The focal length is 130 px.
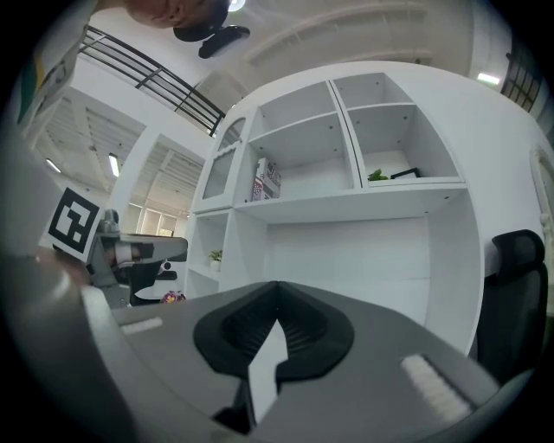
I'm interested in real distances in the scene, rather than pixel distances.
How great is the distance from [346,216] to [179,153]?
2.388 meters

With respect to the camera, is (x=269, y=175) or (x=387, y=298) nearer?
(x=387, y=298)

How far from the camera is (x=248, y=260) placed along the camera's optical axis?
505 millimetres

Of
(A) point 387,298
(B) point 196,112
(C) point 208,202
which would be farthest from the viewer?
(B) point 196,112

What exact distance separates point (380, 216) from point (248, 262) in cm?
53.0

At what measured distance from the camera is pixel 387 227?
410mm

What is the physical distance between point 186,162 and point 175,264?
89.35 inches

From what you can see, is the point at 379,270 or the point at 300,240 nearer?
the point at 379,270

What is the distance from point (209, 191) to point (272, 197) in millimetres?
296

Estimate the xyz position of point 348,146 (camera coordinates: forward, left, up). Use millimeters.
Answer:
(311, -190, 200)

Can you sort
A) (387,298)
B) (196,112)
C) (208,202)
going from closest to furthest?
1. (387,298)
2. (208,202)
3. (196,112)

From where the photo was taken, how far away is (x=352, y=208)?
0.358 m

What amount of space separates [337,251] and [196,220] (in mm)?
654

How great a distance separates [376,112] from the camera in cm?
31.6

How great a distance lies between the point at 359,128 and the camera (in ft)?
1.303

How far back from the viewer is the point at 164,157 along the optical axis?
182.8 cm

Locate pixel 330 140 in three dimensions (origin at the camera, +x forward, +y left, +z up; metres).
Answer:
(0.485, -0.214, 0.331)

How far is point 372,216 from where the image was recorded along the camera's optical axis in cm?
41.2

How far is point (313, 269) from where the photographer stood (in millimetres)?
515

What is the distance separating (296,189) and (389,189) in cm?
44.3

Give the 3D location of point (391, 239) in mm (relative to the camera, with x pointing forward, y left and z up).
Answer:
(393, -414, -76)

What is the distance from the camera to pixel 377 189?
0.828 ft

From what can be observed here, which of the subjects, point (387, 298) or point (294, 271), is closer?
point (387, 298)
